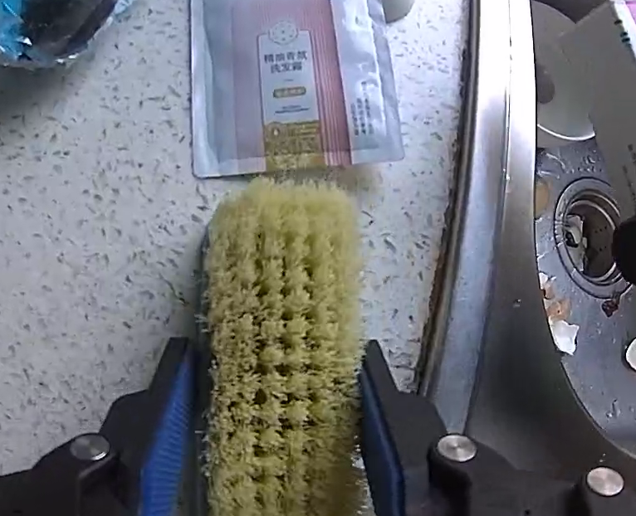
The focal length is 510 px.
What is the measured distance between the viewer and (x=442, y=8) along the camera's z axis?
0.532 ft

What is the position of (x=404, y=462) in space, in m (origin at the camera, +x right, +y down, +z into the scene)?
(0.015, 0.033, 0.077)

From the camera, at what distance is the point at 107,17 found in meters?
0.126

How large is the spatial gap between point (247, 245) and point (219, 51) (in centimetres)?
7.2

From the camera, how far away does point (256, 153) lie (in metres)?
0.134

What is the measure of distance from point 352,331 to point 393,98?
75 mm

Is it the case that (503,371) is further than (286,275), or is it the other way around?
(503,371)

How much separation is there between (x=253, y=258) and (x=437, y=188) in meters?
0.070

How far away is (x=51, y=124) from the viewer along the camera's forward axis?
0.127m

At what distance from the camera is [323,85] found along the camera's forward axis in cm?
14.0

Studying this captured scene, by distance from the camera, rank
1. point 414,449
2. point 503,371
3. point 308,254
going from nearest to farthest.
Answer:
point 414,449, point 308,254, point 503,371

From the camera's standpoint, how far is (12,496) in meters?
0.062

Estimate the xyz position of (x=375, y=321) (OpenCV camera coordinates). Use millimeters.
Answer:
(15, 17, 132)

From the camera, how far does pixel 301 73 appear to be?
140mm

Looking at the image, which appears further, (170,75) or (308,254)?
(170,75)

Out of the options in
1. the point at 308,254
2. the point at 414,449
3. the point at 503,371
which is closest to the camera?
the point at 414,449

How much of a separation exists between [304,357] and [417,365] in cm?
4.8

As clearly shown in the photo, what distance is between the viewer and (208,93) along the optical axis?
136mm

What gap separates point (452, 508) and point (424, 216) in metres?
0.089

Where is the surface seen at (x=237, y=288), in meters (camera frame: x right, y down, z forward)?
(-0.015, 0.006, 0.097)

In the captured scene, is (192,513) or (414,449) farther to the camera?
(192,513)

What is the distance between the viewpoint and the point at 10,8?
0.107m

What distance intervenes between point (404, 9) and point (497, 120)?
0.049 meters
